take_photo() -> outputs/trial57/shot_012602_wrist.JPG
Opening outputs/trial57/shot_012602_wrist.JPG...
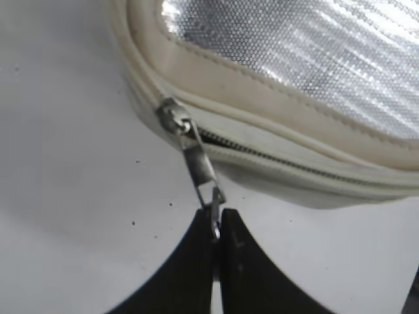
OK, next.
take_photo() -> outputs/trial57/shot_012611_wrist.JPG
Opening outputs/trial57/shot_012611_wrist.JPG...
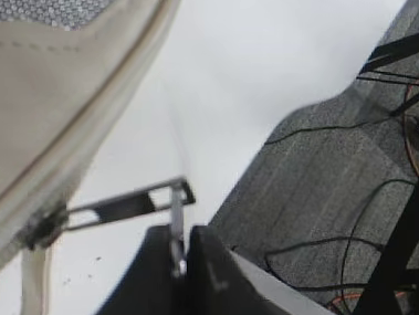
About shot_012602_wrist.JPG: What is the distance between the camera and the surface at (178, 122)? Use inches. 3.6 in
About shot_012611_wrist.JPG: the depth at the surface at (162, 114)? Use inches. 11.0 in
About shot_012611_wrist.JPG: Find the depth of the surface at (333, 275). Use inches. 49.5 in
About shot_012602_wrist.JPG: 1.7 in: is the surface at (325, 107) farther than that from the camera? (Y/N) Y
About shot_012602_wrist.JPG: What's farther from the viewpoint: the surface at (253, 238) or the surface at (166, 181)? the surface at (166, 181)
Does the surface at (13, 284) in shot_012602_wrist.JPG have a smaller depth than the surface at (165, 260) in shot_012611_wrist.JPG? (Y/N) N
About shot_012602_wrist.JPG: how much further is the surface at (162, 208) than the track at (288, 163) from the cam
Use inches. 5.1 in
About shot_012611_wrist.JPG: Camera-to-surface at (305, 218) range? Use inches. 48.7 in
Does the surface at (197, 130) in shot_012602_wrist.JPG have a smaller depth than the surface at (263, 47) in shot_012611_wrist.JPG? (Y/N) Y
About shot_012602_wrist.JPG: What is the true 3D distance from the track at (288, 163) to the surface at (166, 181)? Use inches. 5.7 in
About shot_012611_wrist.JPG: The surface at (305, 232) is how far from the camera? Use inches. 48.6 in
